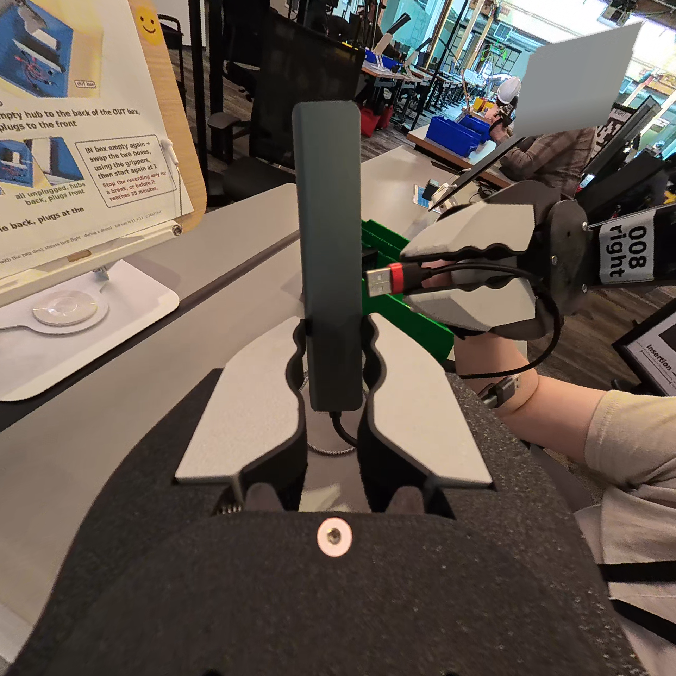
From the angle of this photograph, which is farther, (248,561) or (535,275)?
(535,275)

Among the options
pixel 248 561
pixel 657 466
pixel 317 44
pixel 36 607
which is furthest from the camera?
pixel 317 44

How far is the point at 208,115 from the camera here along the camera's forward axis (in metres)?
2.729

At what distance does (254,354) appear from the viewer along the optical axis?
100mm

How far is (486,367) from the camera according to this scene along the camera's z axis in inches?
13.87

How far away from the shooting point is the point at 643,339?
70.8 cm

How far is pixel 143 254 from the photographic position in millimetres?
480

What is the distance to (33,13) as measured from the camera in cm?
20.5

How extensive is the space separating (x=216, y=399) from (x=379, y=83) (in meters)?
4.987

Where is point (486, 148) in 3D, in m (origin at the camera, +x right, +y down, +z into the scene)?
(1.104, -1.411, 2.115)

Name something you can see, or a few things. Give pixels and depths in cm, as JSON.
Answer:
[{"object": "instruction sheet", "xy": [73, 153], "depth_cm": 24.5}, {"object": "green bin", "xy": [410, 321], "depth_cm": 45.4}, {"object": "dark grey hub", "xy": [329, 237], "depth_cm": 12.5}, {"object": "black plug", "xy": [384, 280], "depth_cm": 13.6}]

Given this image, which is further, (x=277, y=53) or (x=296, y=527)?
(x=277, y=53)

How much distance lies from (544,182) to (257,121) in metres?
1.689

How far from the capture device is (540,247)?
0.575 feet

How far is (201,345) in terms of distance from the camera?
0.404m

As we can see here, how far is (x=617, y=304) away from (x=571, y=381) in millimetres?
1852

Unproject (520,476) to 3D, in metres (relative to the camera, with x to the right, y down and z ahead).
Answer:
(0.041, 0.031, 0.063)

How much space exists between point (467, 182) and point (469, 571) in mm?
885
